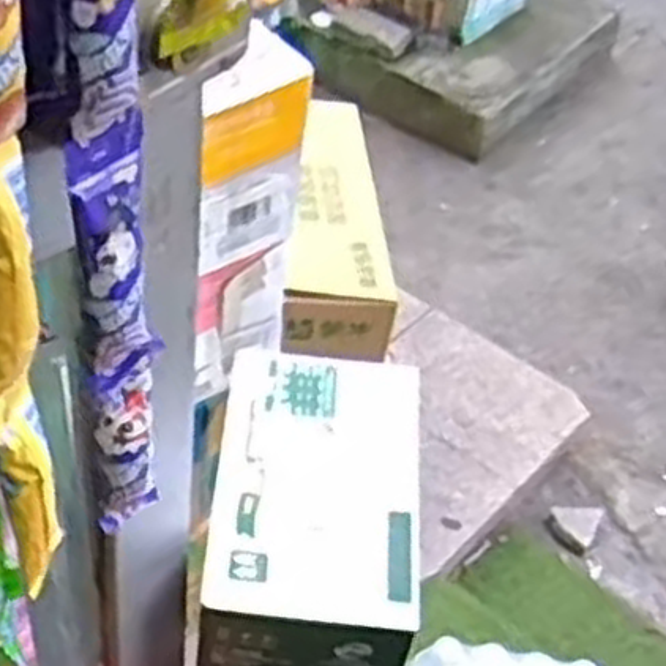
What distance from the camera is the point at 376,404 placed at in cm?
99.7

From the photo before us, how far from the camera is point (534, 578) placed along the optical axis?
2.271 meters

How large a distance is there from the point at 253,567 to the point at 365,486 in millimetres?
126

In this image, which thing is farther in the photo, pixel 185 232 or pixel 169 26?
pixel 185 232

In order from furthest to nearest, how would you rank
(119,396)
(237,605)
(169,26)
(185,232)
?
(237,605), (185,232), (119,396), (169,26)

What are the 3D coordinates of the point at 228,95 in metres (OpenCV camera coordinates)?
(-0.107, -0.235, 1.208)

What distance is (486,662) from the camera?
56.84 inches

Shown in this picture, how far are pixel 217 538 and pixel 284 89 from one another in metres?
0.495

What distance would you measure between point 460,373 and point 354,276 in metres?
0.718

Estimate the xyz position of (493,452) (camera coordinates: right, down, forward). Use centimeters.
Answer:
(31.7, 23.9, 230.6)

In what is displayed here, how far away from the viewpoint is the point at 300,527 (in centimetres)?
89.5

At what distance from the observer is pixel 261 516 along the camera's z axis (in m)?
0.899

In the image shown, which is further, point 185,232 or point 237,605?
point 237,605

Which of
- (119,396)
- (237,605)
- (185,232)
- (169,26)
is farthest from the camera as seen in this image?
(237,605)

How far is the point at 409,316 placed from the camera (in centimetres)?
259.1

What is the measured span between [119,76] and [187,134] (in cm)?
17.3

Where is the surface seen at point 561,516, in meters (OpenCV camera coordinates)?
(0.471, 0.382, 2.394)

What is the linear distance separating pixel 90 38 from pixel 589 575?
2.056 m

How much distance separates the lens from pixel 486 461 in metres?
2.293

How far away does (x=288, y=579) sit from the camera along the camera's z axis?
0.848 m

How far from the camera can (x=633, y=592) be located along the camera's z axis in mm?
2294

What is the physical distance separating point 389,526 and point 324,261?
40.96 inches
